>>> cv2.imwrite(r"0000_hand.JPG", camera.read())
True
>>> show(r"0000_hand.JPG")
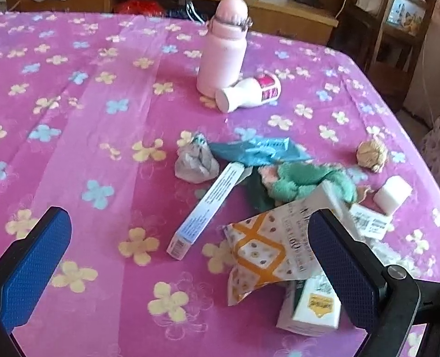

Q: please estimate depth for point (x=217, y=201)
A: About 0.271 metres
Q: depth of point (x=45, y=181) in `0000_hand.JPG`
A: About 0.287 metres
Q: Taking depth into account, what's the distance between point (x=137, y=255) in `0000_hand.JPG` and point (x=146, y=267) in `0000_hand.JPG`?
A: About 0.016 metres
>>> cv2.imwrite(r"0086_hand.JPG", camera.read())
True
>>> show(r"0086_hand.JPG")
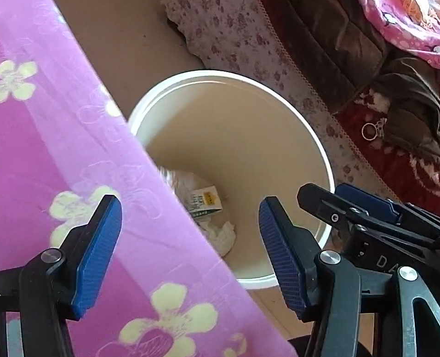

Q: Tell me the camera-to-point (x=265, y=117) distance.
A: About 0.394 metres
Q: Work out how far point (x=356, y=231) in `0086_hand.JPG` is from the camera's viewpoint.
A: About 0.129 metres
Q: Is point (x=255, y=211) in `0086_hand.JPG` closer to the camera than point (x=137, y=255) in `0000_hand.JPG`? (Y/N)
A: N
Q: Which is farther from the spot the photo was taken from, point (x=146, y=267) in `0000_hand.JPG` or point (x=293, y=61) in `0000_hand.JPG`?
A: Point (x=293, y=61) in `0000_hand.JPG`
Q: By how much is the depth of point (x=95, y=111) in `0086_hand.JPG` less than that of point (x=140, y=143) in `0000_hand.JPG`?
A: 0.197 metres
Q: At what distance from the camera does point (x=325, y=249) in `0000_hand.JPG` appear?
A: About 0.106 metres
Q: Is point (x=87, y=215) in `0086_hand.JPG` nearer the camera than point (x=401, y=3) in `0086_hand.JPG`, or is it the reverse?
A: Point (x=87, y=215) in `0086_hand.JPG`
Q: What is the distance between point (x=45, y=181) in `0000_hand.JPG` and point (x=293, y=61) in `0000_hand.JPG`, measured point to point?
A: About 0.604 metres
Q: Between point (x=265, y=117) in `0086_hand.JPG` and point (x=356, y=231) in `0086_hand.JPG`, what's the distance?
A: About 0.289 metres
